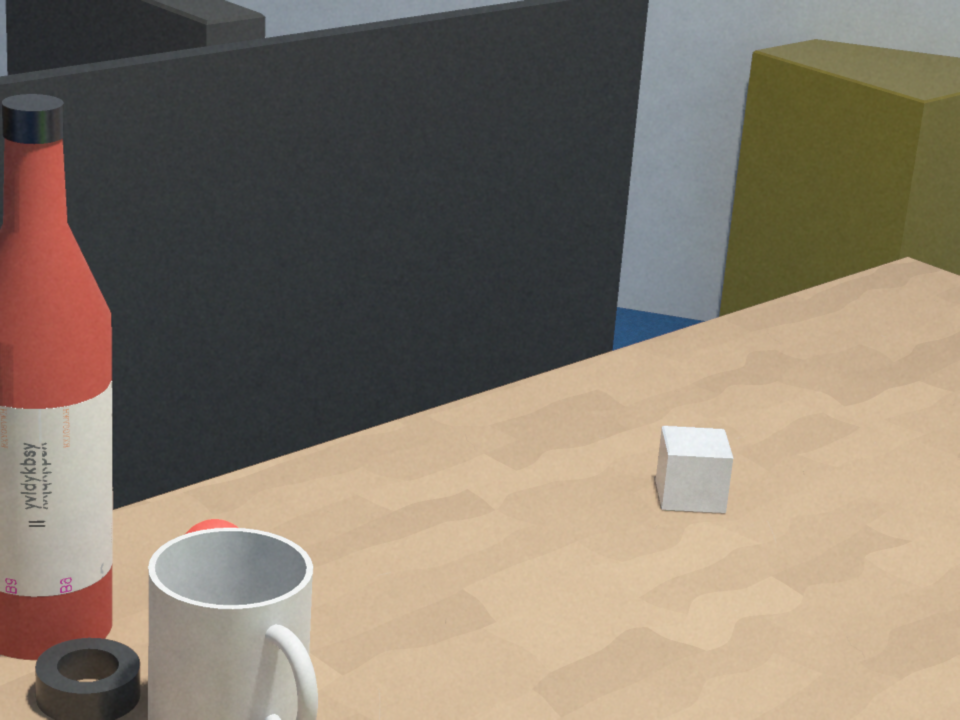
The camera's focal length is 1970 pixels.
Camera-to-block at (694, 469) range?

about 4.2 ft

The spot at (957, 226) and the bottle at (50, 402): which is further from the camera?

the spot at (957, 226)

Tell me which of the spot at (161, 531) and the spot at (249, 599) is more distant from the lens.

the spot at (161, 531)

